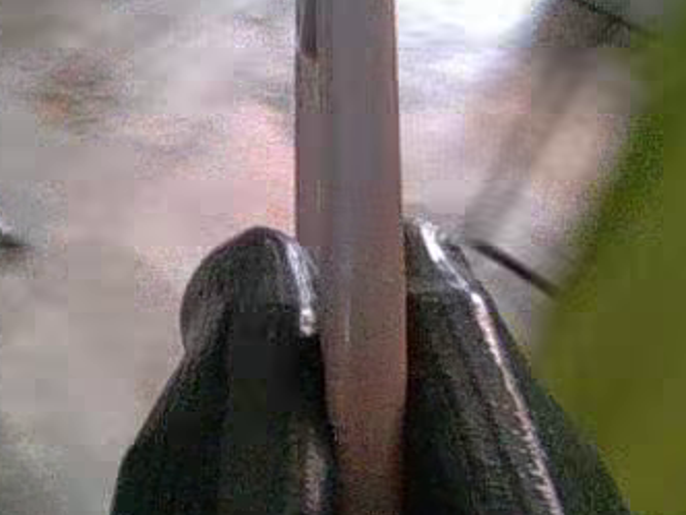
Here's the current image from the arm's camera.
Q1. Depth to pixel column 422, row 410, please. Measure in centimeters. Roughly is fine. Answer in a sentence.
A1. Seen from the camera, pixel column 422, row 410 lies at a depth of 7 cm.

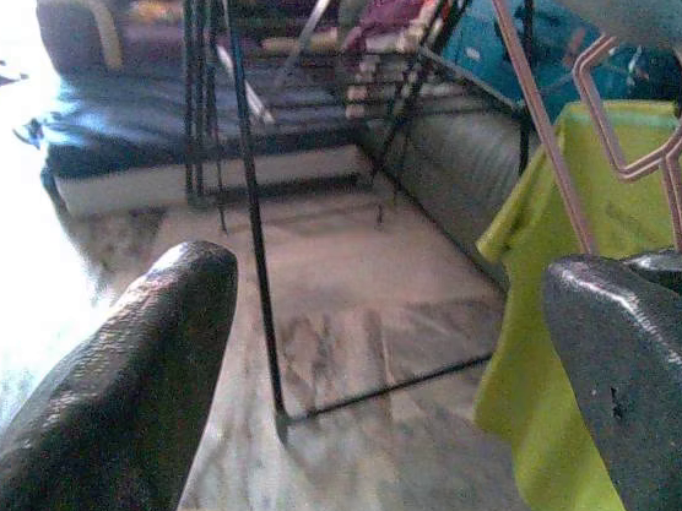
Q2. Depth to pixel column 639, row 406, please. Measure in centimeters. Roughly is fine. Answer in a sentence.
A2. Seen from the camera, pixel column 639, row 406 lies at a depth of 7 cm.

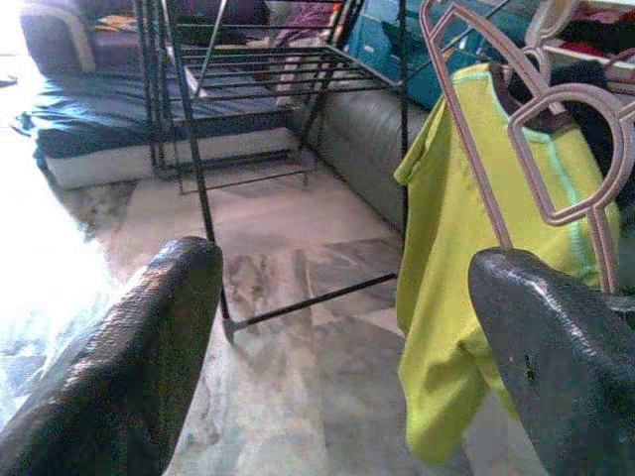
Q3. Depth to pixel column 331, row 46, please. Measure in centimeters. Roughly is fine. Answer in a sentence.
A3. Seen from the camera, pixel column 331, row 46 lies at a depth of 127 cm.

